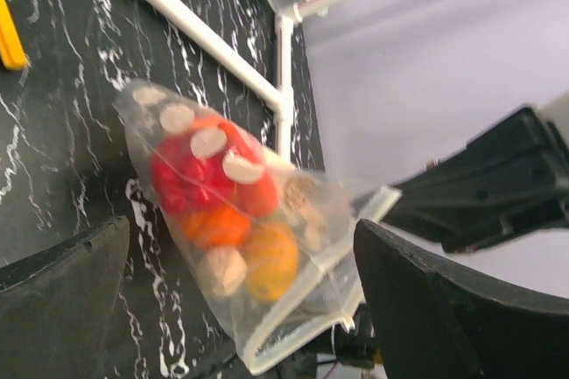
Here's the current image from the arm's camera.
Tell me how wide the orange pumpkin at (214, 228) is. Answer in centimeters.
around 2.9 centimeters
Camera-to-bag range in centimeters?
around 27.3 centimeters
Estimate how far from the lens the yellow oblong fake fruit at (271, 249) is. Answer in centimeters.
around 26.8 centimeters
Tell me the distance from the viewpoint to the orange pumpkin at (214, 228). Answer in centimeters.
around 29.1 centimeters
